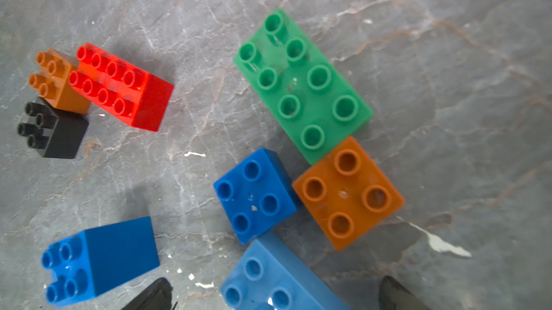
fingertips to the orange square brick at (x=349, y=195) = right 29 millimetres / up 39 millimetres / forward 9 millimetres
fingertips to the small blue square brick at (x=95, y=260) = 94 millimetres
